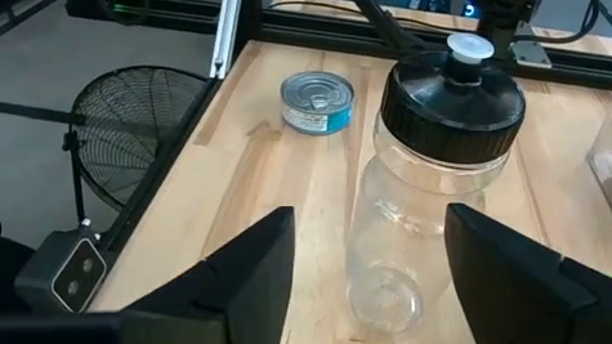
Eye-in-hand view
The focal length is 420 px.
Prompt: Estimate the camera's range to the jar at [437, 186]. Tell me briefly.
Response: In camera coordinates, the jar at [437, 186] has a depth of 198 mm.

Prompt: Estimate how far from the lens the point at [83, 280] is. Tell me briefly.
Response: The distance between the lens and the point at [83, 280] is 314 mm.

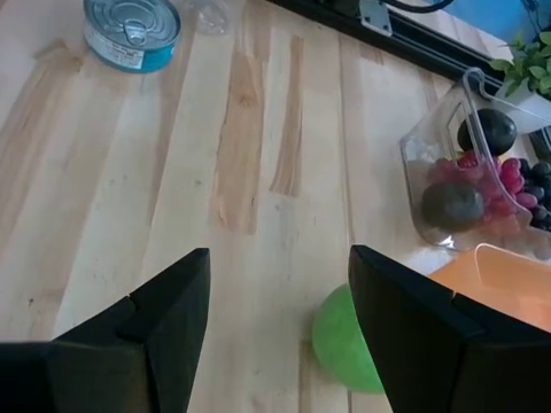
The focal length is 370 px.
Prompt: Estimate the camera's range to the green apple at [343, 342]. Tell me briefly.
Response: In camera coordinates, the green apple at [343, 342] has a depth of 254 mm.

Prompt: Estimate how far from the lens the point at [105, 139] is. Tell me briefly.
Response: The distance between the lens and the point at [105, 139] is 300 mm.

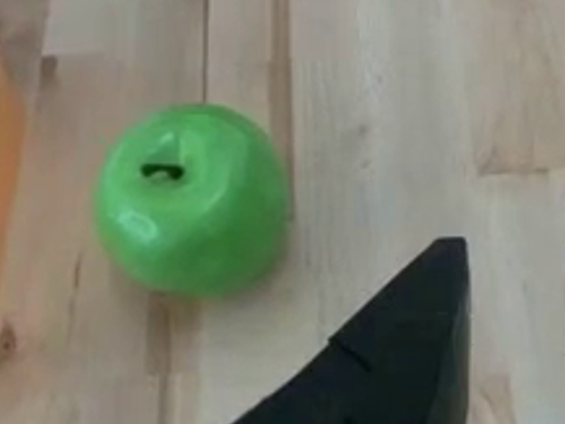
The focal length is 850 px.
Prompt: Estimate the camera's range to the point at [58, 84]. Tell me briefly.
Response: In camera coordinates, the point at [58, 84] has a depth of 460 mm.

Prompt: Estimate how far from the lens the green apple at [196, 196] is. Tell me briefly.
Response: The distance between the lens and the green apple at [196, 196] is 339 mm.

